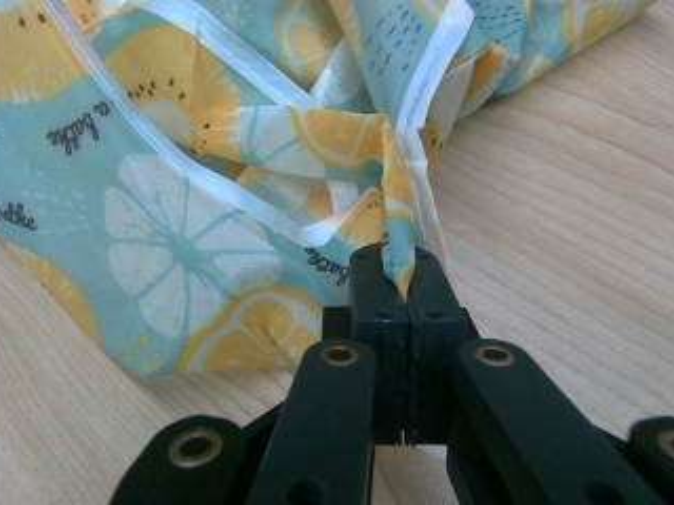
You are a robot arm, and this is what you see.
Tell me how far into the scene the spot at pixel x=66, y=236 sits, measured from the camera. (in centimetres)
10.8 cm.
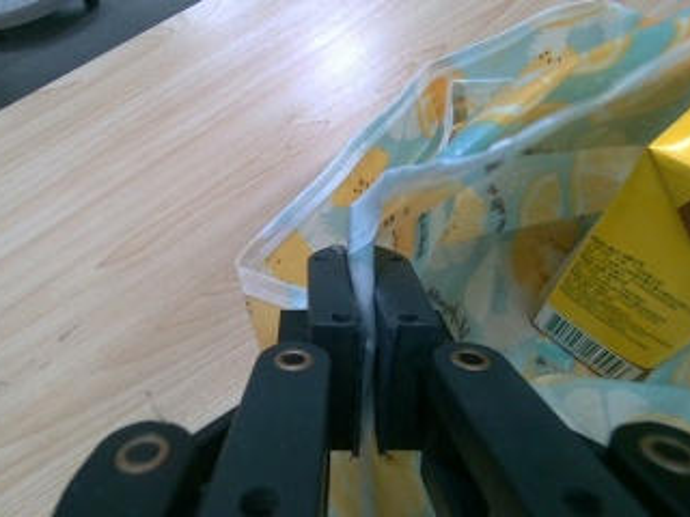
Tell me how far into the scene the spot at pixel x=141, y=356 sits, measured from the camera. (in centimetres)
21.4 cm.
